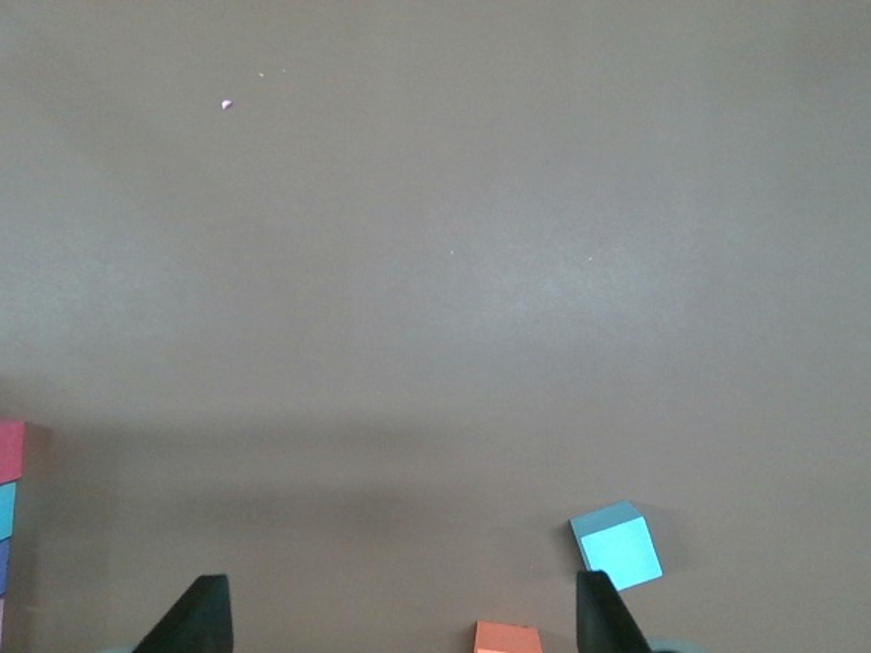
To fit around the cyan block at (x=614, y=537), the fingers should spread 6.5 centimetres.
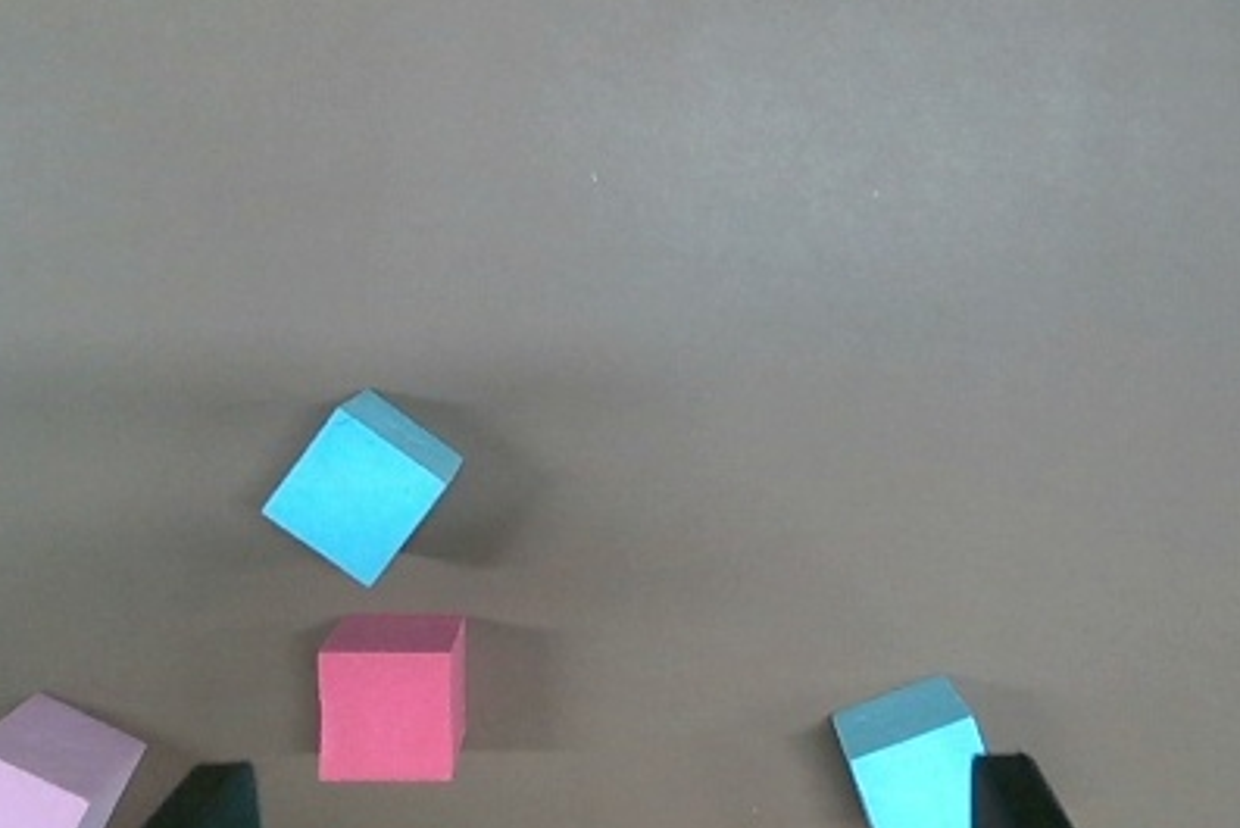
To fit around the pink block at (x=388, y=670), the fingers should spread 6.3 centimetres.
